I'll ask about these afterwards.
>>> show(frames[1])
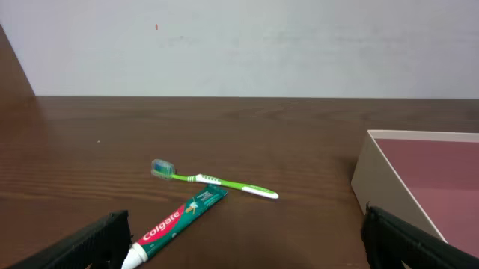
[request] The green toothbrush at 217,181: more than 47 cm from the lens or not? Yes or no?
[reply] No.
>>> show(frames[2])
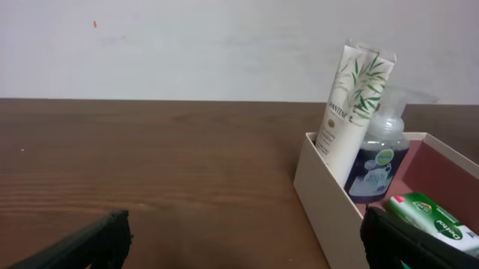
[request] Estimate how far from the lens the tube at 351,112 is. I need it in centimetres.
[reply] Roughly 24.6 cm.
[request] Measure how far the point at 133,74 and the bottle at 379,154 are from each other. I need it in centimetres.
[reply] Roughly 52.1 cm.
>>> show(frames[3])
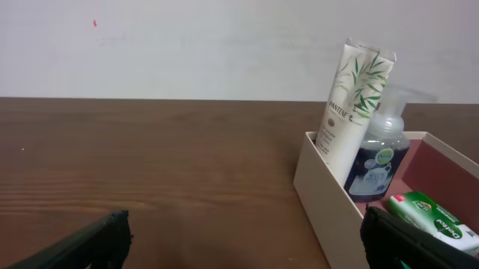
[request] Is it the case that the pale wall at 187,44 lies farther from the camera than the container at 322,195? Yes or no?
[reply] Yes.
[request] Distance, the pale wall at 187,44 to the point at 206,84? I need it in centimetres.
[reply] Roughly 9.9 cm.
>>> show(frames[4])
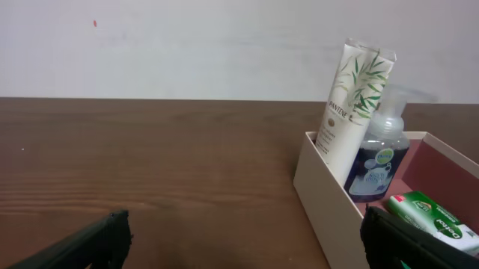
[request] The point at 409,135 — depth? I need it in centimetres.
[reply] Roughly 34.8 cm.
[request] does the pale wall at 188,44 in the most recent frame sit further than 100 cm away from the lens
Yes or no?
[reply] No.
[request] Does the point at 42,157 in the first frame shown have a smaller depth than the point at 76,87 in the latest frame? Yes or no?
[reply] Yes.
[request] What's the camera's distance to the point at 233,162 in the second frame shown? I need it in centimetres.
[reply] Roughly 40.7 cm.
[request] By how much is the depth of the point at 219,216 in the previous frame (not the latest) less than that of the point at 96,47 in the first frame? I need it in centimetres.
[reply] 26.1 cm.
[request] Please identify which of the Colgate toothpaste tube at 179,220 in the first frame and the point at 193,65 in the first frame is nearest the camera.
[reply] The Colgate toothpaste tube at 179,220 in the first frame.
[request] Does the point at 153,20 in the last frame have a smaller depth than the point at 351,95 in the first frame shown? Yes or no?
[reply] Yes.
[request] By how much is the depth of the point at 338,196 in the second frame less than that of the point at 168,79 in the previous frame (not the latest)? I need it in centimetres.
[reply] 34.3 cm.
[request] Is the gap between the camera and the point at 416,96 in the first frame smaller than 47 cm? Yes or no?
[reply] No.
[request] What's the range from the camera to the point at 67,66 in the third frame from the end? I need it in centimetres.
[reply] Roughly 53.2 cm.
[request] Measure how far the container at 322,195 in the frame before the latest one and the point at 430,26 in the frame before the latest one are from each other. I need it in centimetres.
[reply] Roughly 59.5 cm.
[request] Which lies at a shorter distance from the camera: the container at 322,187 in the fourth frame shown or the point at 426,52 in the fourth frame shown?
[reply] The container at 322,187 in the fourth frame shown.
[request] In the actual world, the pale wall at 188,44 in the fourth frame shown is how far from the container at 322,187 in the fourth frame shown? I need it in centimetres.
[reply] Roughly 43.0 cm.
